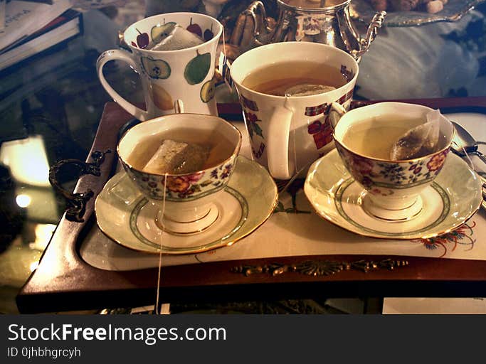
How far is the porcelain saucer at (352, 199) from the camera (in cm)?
49.4
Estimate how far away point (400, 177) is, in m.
0.47
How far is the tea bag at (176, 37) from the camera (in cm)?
56.7
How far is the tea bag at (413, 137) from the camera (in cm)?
47.2
